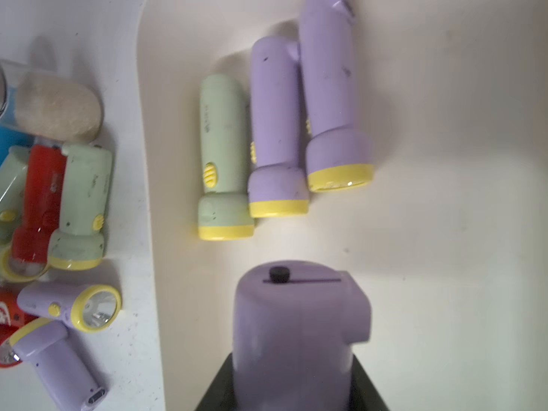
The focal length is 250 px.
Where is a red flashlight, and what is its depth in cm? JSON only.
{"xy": [47, 161], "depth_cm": 26.8}
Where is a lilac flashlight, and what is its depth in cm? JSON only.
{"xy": [277, 181], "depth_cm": 17.5}
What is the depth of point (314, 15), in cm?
16.6
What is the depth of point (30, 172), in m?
0.27
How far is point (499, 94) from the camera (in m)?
0.17
